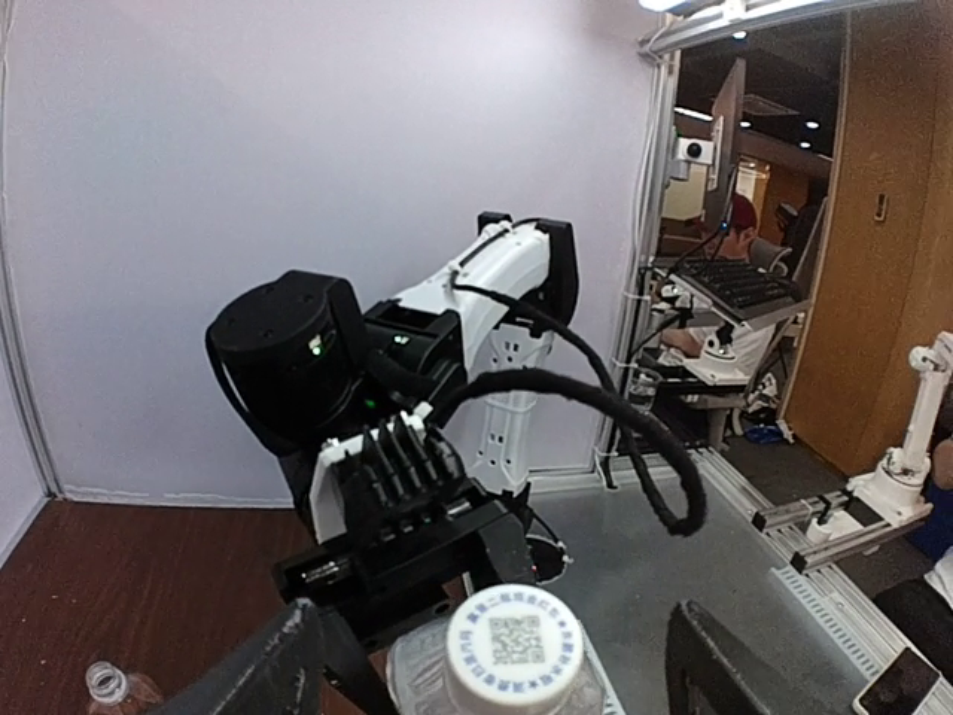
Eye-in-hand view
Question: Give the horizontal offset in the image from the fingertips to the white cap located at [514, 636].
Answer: I'd say 4 mm to the right.

